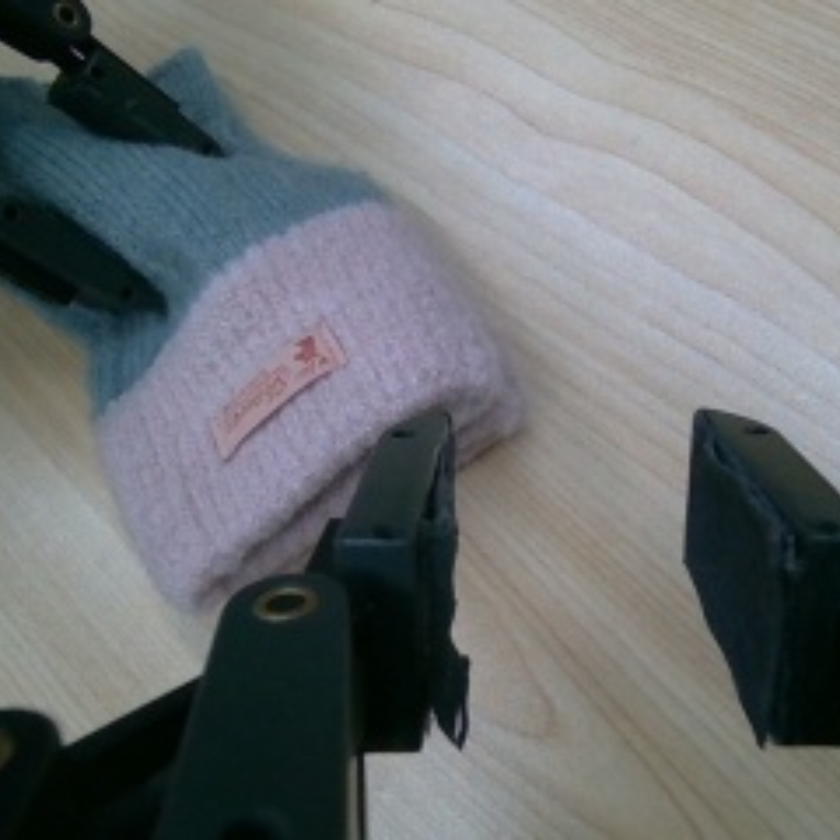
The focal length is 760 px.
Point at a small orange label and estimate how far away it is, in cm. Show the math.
Location: (313, 358)
Edge pixels: (215, 436), (334, 339)
Span in pixels = √((334 − 215)² + (436 − 339)²) = 154 px
Actual span ≈ 3.3 cm
Depth = focal length × actual span / span in pixels = 760 × 3.3 / 154 = 16.3 cm
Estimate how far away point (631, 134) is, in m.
0.192
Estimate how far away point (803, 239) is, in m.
0.177
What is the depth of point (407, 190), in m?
0.197
